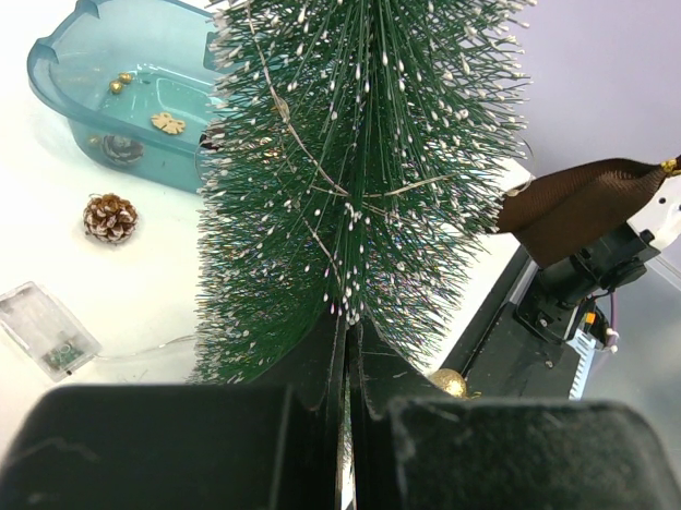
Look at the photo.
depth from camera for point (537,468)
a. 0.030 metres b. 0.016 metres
a
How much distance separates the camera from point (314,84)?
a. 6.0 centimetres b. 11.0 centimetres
b
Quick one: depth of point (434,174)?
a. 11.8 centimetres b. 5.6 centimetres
a
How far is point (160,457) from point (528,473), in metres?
0.026 metres
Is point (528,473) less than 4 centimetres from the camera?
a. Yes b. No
a
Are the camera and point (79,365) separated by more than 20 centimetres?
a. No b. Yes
b
